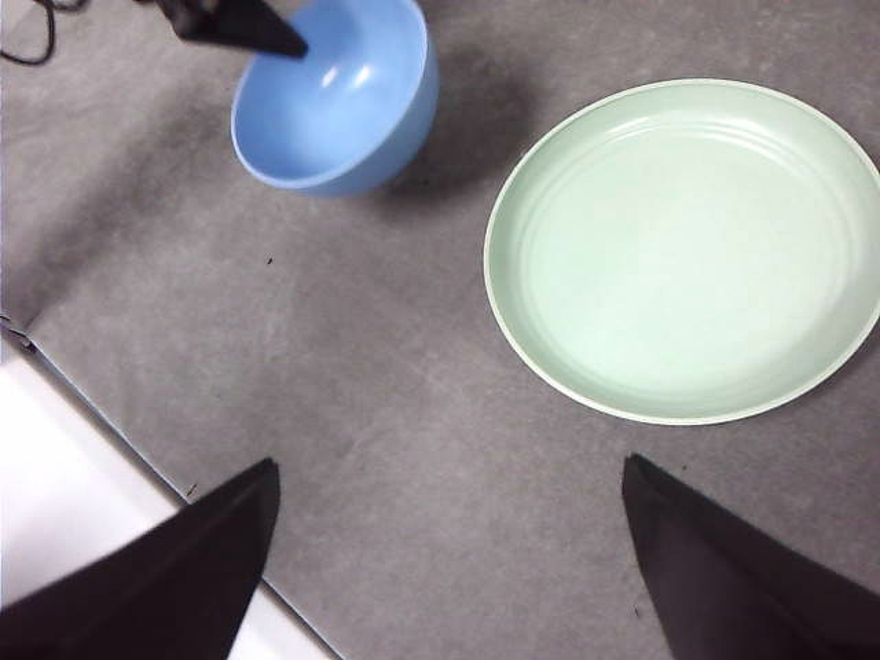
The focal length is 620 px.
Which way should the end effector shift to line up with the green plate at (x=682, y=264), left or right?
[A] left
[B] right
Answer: [B]
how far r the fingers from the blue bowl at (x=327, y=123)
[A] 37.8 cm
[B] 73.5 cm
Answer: [A]
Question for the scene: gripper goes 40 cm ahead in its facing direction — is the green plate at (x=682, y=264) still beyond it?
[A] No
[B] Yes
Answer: [A]
